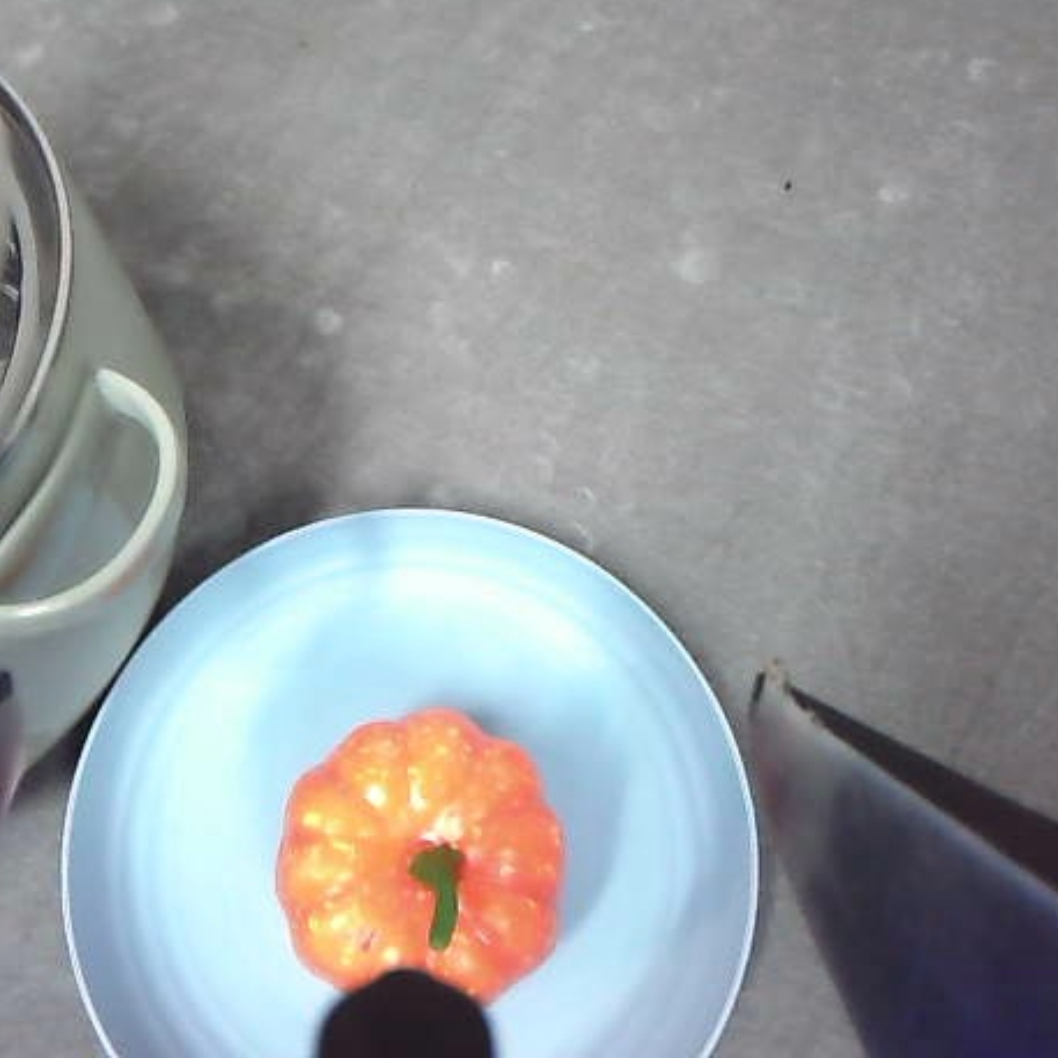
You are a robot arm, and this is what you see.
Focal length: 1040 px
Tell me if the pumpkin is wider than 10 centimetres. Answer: no
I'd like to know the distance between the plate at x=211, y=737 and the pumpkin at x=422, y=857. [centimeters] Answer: 10.0 centimetres
